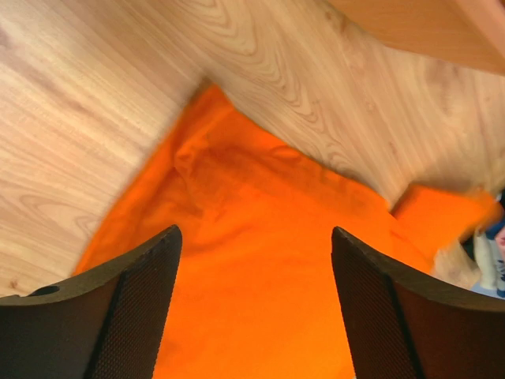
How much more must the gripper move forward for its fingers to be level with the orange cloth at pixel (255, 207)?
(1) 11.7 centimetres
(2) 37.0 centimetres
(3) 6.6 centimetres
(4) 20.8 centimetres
(1)
